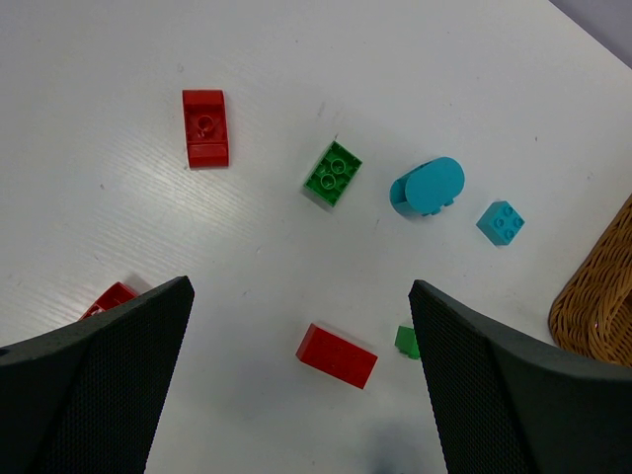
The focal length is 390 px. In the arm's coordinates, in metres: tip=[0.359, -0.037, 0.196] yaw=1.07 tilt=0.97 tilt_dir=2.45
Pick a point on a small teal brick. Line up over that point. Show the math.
Small teal brick: pixel (501, 222)
Where the gripper would land: (251, 274)
Error right in the image ≈ 0.234 m
Error up in the image ≈ 0.050 m
Image right, in the arm's axes = (cos(yaw), sin(yaw)) = (cos(1.07), sin(1.07)) = (0.480, 0.877)
Image up, in the arm's axes = (-sin(yaw), cos(yaw)) = (-0.877, 0.480)
Move = error right × image right + error up × image up = 0.234 × (0.480, 0.877) + 0.050 × (-0.877, 0.480) = (0.068, 0.229) m
New position = tip + move = (0.359, -0.037) + (0.068, 0.229) = (0.427, 0.192) m
Length of the move = √(0.068² + 0.229²) = 0.239 m
Lined up to begin with (within 0.02 m)? 0.239 ≥ 0.02, so no
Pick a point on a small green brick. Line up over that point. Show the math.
Small green brick: pixel (405, 341)
Where the gripper would land: (251, 274)
Error right in the image ≈ 0.136 m
Error up in the image ≈ -0.059 m
Image right, in the arm's axes = (cos(yaw), sin(yaw)) = (cos(1.07), sin(1.07)) = (0.480, 0.877)
Image up, in the arm's axes = (-sin(yaw), cos(yaw)) = (-0.877, 0.480)
Move = error right × image right + error up × image up = 0.136 × (0.480, 0.877) + (-0.059) × (-0.877, 0.480) = (0.117, 0.091) m
New position = tip + move = (0.359, -0.037) + (0.117, 0.091) = (0.476, 0.054) m
Length of the move = √(0.117² + 0.091²) = 0.148 m
Lined up to begin with (within 0.02 m)? 0.148 ≥ 0.02, so no
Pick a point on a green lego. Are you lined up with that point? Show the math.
Green lego: pixel (328, 182)
Where the gripper would land: (251, 274)
Error right in the image ≈ 0.062 m
Error up in the image ≈ 0.080 m
Image right, in the arm's axes = (cos(yaw), sin(yaw)) = (cos(1.07), sin(1.07)) = (0.480, 0.877)
Image up, in the arm's axes = (-sin(yaw), cos(yaw)) = (-0.877, 0.480)
Move = error right × image right + error up × image up = 0.062 × (0.480, 0.877) + 0.080 × (-0.877, 0.480) = (-0.040, 0.093) m
New position = tip + move = (0.359, -0.037) + (-0.040, 0.093) = (0.319, 0.056) m
Length of the move = √((-0.040)² + 0.093²) = 0.101 m
Lined up (within 0.02 m)? 0.101 ≥ 0.02, so no
